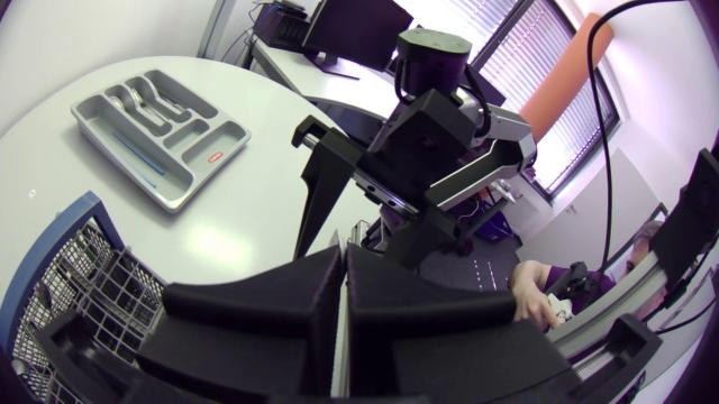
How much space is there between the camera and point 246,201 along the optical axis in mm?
452

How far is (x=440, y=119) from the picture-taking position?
0.15 m

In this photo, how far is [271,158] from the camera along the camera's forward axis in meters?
0.57

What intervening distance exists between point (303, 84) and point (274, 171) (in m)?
0.59

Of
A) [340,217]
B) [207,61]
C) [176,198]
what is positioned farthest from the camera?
[207,61]

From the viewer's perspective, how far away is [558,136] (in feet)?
7.68

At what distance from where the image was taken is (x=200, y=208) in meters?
0.39

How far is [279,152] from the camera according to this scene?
23.86 inches

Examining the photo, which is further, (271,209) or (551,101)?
(551,101)

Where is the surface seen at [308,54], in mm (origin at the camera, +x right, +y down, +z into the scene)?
(-235, -744, 1328)

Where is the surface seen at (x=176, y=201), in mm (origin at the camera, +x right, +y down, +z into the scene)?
(-269, 29, 333)

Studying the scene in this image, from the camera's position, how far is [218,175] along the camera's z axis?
0.46m

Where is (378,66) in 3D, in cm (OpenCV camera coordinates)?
(18.7, -75.0, 151.7)

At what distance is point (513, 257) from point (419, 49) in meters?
3.41

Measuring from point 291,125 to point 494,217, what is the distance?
2.74 meters

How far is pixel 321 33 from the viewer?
3.485ft

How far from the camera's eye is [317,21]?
0.99 meters

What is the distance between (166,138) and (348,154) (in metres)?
0.41

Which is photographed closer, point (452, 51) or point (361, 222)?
point (452, 51)

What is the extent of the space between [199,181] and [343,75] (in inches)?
46.78

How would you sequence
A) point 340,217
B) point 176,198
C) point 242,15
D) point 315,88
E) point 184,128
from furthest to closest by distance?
point 242,15, point 315,88, point 340,217, point 184,128, point 176,198

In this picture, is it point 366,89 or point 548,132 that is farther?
point 548,132

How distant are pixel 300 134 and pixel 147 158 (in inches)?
15.55
